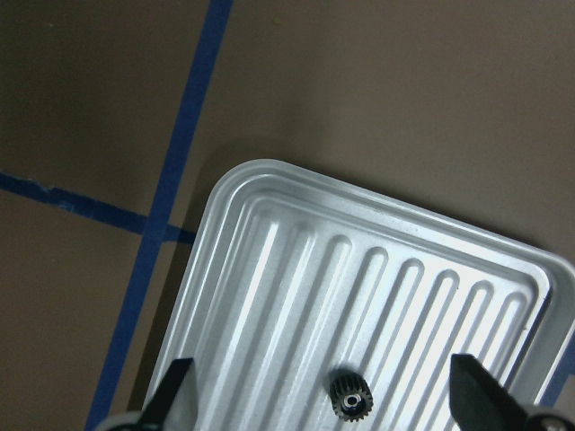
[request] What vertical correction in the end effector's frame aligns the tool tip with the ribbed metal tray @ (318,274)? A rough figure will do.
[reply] 0.02 meters up
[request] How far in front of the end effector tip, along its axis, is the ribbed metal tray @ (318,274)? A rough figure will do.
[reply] 0.06 meters
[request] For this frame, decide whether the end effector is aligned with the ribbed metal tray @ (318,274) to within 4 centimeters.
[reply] Yes
